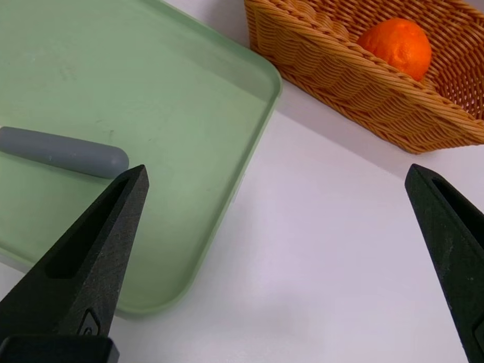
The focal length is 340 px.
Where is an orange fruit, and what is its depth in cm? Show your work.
Pixel: (396, 39)
Endpoints: (374, 26), (430, 61)
Size in the image = √((430 − 374)² + (61 − 26)²) = 66 px
Real size ≈ 6.3 cm
Depth = focal length × real size ÷ size in the image = 340 × 6.3 ÷ 66 = 32.5 cm
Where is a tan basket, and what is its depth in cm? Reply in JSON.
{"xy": [453, 110], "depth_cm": 28.0}
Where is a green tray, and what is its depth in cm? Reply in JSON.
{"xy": [110, 72], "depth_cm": 29.3}
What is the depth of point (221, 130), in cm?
30.3
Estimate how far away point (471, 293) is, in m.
0.080
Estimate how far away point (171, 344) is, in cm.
21.9
